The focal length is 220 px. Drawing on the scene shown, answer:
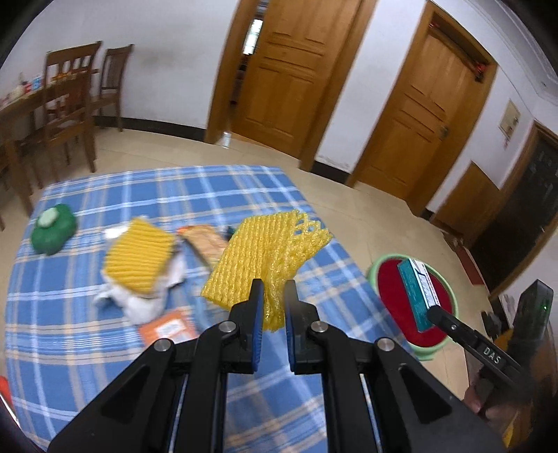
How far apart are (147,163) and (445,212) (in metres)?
2.889

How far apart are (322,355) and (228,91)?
6.440 ft

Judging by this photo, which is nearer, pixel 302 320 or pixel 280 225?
pixel 302 320

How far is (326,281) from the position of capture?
0.293 m

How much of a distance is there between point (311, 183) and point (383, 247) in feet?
2.450

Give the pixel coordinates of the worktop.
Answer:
(105, 348)

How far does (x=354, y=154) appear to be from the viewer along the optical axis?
1.665 metres

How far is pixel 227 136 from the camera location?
1939mm

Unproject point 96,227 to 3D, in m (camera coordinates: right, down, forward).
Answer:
(-0.269, -0.004, 0.237)

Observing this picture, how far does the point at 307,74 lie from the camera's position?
4.796 feet

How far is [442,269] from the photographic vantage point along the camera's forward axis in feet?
4.628

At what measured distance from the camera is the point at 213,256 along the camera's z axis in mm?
246

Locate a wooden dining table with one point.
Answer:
(21, 105)

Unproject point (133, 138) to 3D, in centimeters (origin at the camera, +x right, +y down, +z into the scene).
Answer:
(-130.8, -83.9, 151.1)

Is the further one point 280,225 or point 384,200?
point 384,200

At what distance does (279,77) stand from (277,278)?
1.999m

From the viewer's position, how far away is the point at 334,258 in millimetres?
332

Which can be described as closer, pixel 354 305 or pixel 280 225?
pixel 280 225

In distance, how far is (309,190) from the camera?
1590mm
